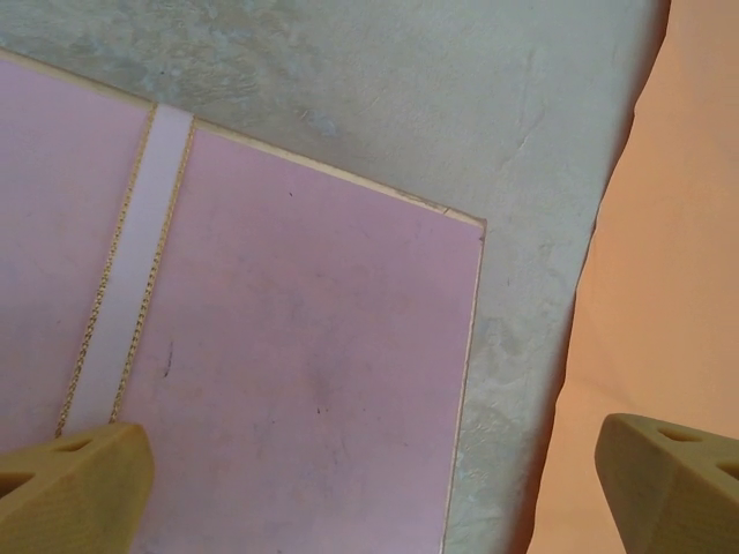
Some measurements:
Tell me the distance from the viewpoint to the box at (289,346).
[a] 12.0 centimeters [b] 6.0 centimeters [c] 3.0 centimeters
a

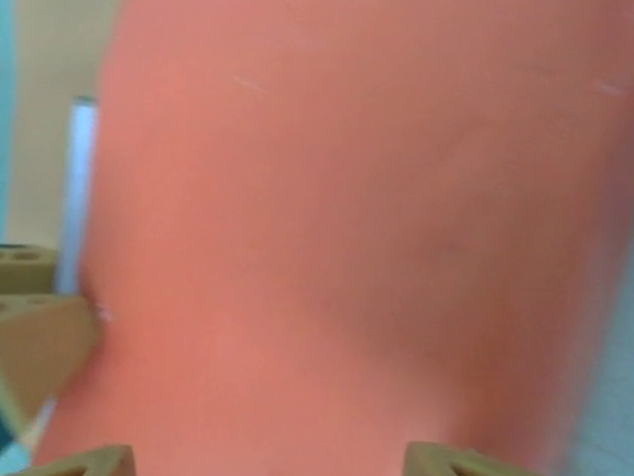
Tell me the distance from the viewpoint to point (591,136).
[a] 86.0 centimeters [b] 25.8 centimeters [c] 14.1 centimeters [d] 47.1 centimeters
c

